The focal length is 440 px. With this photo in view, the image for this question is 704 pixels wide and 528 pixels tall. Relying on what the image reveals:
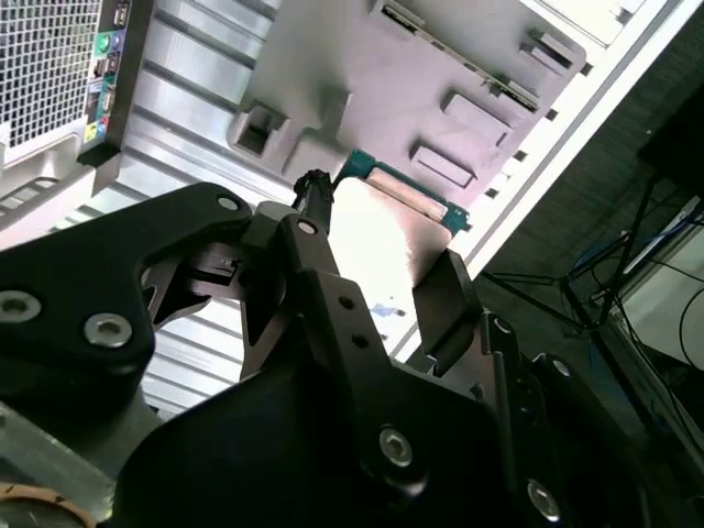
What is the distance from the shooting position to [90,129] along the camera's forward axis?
13.12 inches

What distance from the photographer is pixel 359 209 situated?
0.14 metres

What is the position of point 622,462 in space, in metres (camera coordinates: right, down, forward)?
(0.056, 0.042, 0.089)

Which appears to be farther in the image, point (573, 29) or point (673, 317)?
point (673, 317)

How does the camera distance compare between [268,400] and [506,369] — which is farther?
[506,369]

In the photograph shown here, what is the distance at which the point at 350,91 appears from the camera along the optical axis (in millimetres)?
346

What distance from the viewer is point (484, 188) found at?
38.3 centimetres

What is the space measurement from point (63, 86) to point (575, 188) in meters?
1.31

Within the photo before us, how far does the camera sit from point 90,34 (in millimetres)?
278

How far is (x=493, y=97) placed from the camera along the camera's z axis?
341mm

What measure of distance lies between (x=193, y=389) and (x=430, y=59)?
1.528 feet

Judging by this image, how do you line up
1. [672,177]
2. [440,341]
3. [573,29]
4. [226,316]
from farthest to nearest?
[672,177] > [226,316] > [573,29] > [440,341]

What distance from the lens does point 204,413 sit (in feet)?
0.21

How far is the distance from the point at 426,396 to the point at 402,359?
1.425 ft

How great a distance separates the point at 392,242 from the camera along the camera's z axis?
0.495ft

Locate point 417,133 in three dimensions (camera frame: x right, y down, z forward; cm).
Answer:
(5.5, -10.5, 36.1)

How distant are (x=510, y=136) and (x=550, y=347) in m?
1.42

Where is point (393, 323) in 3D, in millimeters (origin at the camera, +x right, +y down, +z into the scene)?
(47, 70, 479)

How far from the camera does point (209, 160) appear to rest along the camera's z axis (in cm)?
38.9

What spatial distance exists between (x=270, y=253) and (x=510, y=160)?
1.060 ft

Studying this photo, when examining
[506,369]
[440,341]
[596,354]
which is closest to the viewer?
[506,369]

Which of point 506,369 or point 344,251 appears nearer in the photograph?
point 506,369
